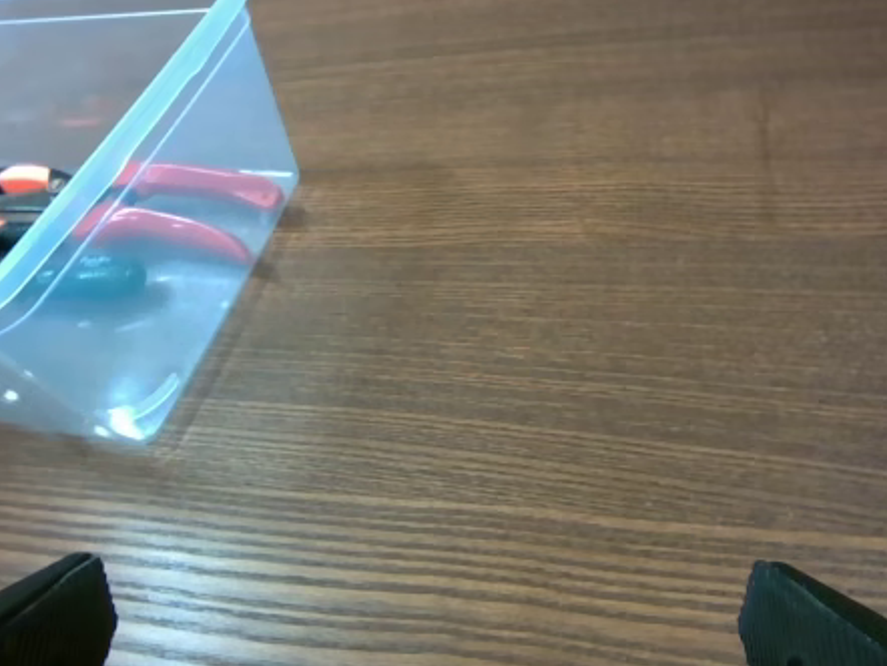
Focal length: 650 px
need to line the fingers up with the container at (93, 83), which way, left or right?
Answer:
left
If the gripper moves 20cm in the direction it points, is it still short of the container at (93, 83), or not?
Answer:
yes
